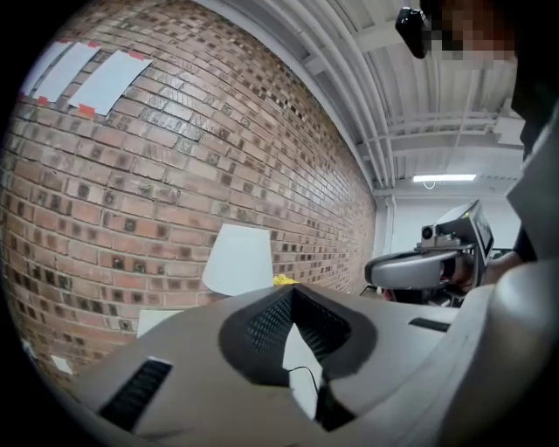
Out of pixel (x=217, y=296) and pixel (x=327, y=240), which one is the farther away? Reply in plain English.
Between pixel (x=217, y=296) and pixel (x=327, y=240), the more distant from the lens is pixel (x=327, y=240).

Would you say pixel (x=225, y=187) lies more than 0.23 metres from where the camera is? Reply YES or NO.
YES

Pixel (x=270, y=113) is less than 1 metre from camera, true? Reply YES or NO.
YES

